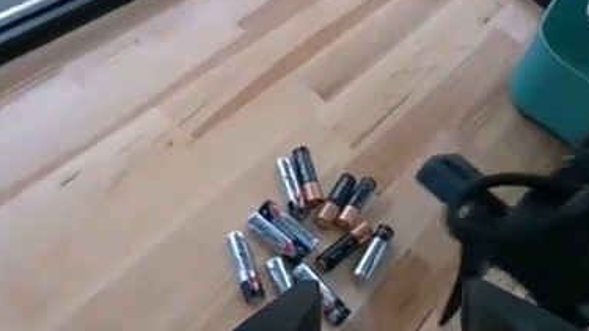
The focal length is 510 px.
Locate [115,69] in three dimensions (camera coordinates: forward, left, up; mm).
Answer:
(429, 140, 74)

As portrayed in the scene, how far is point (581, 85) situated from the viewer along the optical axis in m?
0.425

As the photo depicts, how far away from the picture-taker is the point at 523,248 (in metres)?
0.240

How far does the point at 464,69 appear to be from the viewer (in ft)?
1.692

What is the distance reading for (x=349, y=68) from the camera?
19.00 inches

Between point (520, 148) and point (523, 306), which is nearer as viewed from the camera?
point (523, 306)

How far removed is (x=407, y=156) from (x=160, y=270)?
223mm

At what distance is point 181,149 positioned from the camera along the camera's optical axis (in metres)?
0.400

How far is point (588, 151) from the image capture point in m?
0.255

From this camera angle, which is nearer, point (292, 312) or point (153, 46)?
point (292, 312)

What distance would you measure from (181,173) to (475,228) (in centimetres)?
21.6

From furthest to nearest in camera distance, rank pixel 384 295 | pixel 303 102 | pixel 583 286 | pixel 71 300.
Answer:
pixel 303 102 > pixel 384 295 > pixel 71 300 > pixel 583 286

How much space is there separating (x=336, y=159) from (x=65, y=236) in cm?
20.6

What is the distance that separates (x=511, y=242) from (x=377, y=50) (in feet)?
0.982

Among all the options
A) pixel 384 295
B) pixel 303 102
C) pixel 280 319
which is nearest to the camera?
pixel 280 319

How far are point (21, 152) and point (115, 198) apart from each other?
0.234 feet

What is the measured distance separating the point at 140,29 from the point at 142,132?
107mm

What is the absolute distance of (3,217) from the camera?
347mm

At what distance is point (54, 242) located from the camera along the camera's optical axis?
0.344 m

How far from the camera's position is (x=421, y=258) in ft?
1.268

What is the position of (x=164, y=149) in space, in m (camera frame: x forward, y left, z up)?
(0.398, 0.096, 0.011)

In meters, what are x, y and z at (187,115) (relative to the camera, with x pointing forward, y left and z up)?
(0.419, 0.083, 0.038)

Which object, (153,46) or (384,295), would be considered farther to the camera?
(153,46)
